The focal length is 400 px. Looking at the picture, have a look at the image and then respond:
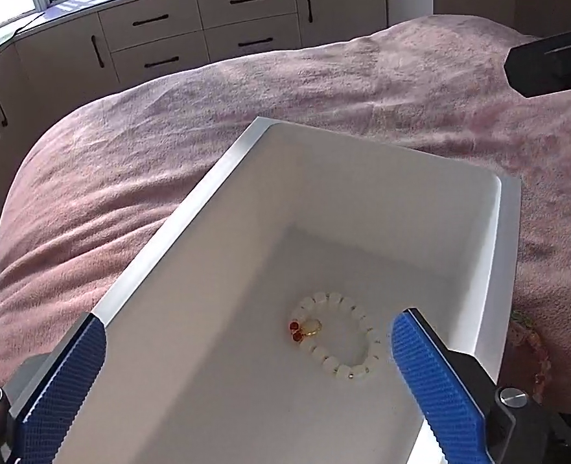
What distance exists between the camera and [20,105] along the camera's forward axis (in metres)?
1.138

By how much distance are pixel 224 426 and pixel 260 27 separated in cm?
140.8

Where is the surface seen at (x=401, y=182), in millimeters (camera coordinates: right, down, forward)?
(77, -32, 256)

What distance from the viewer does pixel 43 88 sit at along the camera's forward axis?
4.109ft

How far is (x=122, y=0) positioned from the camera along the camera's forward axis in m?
1.136

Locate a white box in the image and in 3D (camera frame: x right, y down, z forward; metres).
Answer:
(509, 242), at (0.118, 0.007, 0.186)

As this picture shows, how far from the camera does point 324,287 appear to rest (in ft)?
0.977

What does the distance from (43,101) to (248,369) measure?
1.499 metres

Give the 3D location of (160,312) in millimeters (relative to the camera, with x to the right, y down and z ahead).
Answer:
(-68, 45, 209)

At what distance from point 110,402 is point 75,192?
0.282 metres

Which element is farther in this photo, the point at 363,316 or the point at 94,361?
the point at 363,316

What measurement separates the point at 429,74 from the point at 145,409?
1.600 ft

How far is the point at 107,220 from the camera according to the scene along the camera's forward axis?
356mm

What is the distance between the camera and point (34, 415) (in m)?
0.065

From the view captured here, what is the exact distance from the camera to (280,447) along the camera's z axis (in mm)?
220

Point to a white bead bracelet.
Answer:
[361, 368]

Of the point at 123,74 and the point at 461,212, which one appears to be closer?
the point at 461,212

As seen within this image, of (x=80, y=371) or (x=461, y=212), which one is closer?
(x=80, y=371)

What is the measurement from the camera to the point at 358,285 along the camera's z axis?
0.967 ft
